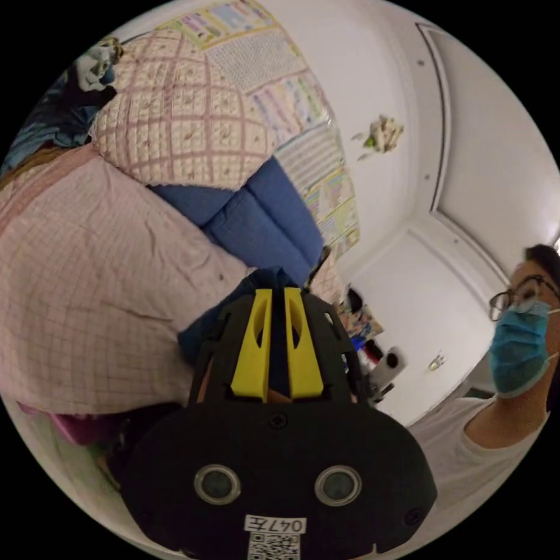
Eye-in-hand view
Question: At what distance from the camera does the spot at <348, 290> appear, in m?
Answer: 3.125 m.

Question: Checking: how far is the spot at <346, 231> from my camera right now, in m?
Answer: 3.000 m.

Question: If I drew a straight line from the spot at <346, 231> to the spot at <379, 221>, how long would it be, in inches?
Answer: 39.3 in.

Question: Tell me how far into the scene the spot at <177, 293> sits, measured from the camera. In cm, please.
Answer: 54.6 cm.

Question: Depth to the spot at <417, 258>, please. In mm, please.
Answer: 3239 mm.

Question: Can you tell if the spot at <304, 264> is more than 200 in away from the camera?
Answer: No.

